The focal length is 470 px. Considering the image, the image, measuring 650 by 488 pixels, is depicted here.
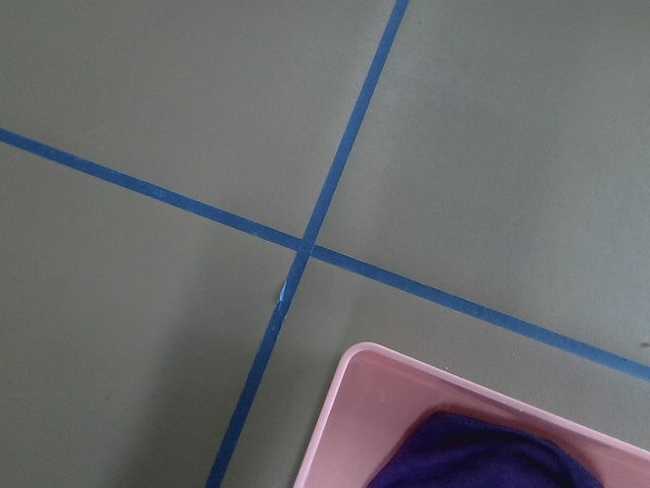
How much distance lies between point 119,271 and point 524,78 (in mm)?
353

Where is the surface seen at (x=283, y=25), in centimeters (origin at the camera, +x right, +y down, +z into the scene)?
(-3.5, -17.9, 38.8)

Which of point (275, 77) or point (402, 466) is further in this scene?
point (275, 77)

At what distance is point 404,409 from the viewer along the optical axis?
12.99 inches

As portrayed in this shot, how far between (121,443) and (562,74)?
1.440 feet

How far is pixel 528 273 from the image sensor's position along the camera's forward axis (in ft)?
1.16

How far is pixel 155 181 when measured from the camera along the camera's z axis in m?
0.36

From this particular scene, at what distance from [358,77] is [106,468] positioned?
344 millimetres

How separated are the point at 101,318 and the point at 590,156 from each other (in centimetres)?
39.4

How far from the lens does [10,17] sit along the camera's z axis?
38.7 cm

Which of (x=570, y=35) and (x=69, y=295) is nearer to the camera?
(x=69, y=295)

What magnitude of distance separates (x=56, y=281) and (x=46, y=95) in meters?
0.15

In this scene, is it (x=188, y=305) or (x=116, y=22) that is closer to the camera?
(x=188, y=305)

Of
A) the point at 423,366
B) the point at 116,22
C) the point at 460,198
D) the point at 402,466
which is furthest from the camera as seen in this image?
the point at 116,22

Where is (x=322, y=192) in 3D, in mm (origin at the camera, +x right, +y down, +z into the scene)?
(-3, -38, 362)

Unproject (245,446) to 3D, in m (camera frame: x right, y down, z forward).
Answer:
(-0.057, 0.143, 0.328)

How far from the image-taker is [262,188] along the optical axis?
362 mm

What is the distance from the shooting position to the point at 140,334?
341mm

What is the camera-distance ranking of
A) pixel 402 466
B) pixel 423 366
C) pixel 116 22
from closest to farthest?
pixel 402 466 < pixel 423 366 < pixel 116 22

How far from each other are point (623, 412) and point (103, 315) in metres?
0.38

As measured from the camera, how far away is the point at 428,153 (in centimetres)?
36.9

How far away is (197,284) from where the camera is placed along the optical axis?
348 mm

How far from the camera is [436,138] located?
0.37m
